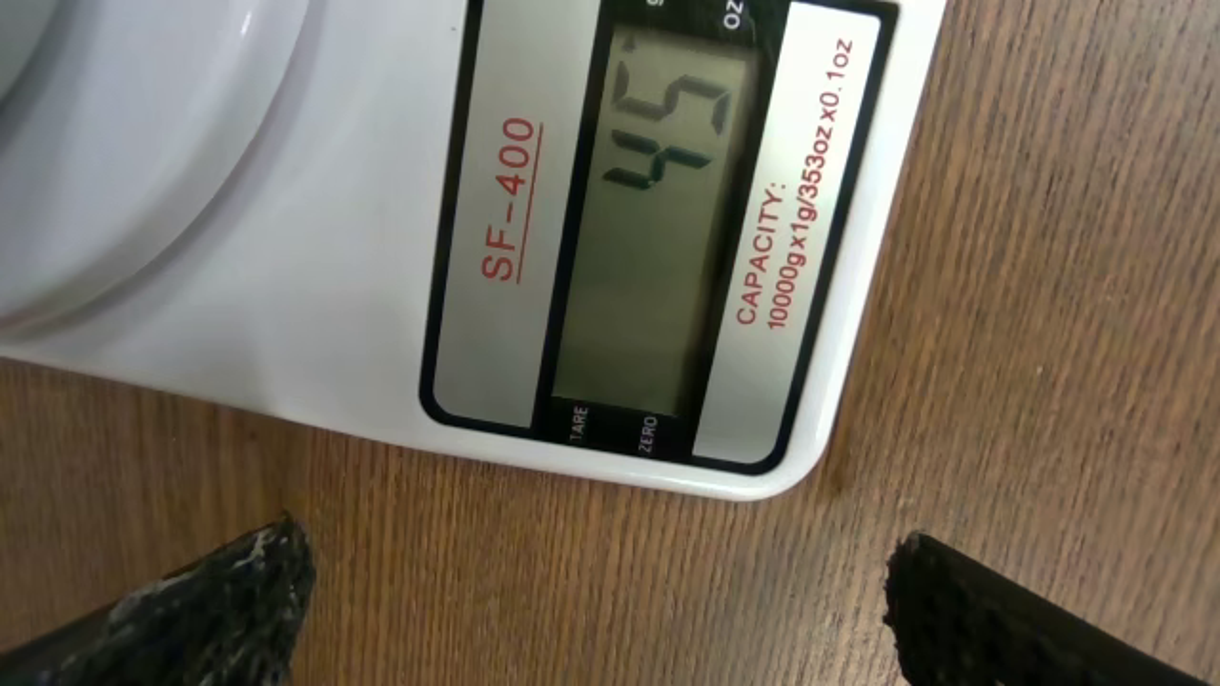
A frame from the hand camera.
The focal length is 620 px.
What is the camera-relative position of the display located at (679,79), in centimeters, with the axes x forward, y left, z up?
(8.3, -0.9, 3.6)

